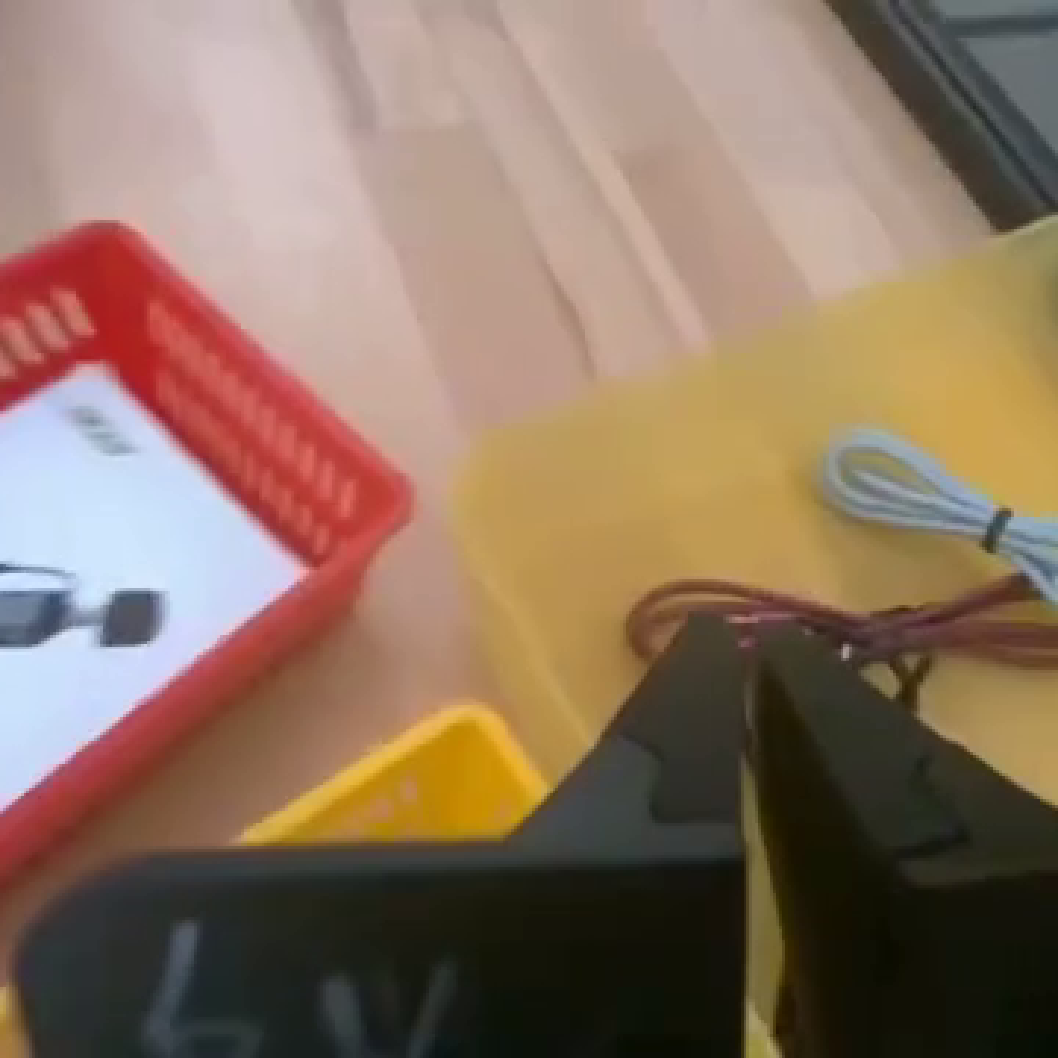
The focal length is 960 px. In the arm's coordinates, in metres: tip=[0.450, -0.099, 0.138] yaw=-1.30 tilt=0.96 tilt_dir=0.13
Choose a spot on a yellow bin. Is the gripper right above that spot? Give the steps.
Yellow bin: pixel (451, 783)
Where the gripper would land: (583, 931)
Gap right in the image ~ -0.033 m
Gap up in the image ~ 0.020 m
Image right, in the arm's axes = (cos(yaw), sin(yaw)) = (cos(-1.30), sin(-1.30)) = (0.267, -0.964)
Image up, in the arm's axes = (-sin(yaw), cos(yaw)) = (0.964, 0.267)
Move = gap right * image right + gap up * image up = -0.033 * (0.267, -0.964) + 0.020 * (0.964, 0.267) = (0.010, 0.037) m
Goal = tip + move = (0.450, -0.099) + (0.010, 0.037) = (0.460, -0.062) m
Length of the move = sqrt(0.010**2 + 0.037**2) = 0.038 m
Lined up (within 0.02 m)? 0.038 >= 0.02, so no
